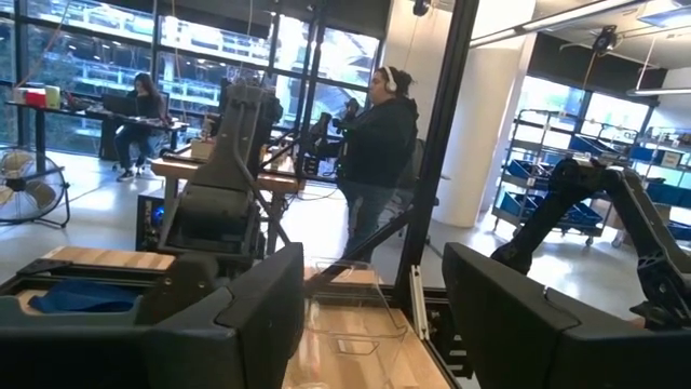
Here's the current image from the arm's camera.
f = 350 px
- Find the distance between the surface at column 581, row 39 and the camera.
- Around 4.36 meters
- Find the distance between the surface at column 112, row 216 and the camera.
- Around 3.13 meters
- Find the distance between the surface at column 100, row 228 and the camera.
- Around 2.88 meters
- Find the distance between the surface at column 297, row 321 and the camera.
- Around 0.09 meters
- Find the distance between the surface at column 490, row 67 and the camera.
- Around 4.09 meters
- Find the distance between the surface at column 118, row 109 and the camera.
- Around 3.60 meters
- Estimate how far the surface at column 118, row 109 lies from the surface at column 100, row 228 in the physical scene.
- Around 1.42 meters
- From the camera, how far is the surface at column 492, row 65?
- Around 4.08 meters
